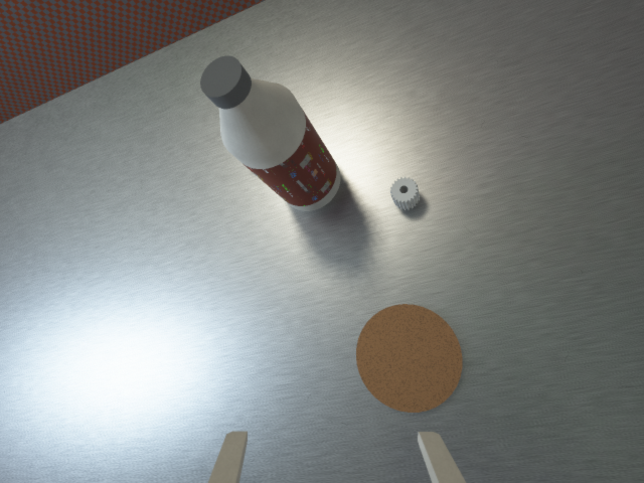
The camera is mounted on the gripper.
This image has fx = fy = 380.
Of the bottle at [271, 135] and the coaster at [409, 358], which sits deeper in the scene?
The coaster

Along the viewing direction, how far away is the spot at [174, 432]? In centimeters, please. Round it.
37 centimeters

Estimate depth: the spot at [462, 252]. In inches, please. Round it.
13 inches

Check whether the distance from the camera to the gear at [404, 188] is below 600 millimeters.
Yes

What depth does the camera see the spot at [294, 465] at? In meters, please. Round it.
0.33 meters

